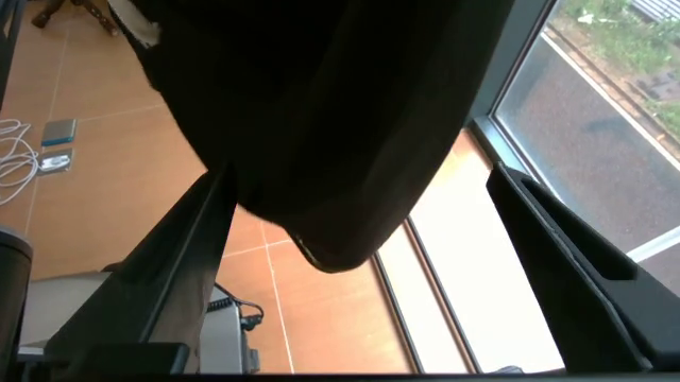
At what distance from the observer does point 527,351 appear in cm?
102.9

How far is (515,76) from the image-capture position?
122.9cm

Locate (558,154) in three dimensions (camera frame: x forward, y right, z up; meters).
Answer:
(1.157, 0.755, 0.130)

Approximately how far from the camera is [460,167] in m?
1.429

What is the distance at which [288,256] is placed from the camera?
1.203 metres

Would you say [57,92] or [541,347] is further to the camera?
[57,92]

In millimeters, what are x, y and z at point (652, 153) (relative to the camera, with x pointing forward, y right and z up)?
(864, 810, 101)

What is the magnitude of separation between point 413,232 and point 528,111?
1.977ft

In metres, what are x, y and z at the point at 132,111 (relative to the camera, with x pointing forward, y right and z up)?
(1.555, -0.938, 0.369)

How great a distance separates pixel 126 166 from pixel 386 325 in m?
1.183

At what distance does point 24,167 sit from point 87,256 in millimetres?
553

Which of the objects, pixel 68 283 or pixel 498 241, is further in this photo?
pixel 498 241

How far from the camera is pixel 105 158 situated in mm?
1404

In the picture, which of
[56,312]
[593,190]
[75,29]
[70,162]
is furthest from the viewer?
[75,29]

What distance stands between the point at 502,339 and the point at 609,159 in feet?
2.040

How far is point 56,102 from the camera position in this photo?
1577mm

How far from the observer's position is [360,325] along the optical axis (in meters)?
1.072

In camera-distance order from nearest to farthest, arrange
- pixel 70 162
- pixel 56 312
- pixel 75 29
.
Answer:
pixel 56 312 < pixel 70 162 < pixel 75 29

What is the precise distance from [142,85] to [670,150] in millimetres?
2002

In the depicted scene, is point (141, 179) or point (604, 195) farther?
point (141, 179)

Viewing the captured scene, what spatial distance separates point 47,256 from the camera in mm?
1164

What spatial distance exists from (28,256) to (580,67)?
1.290 metres

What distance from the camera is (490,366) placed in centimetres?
100.2
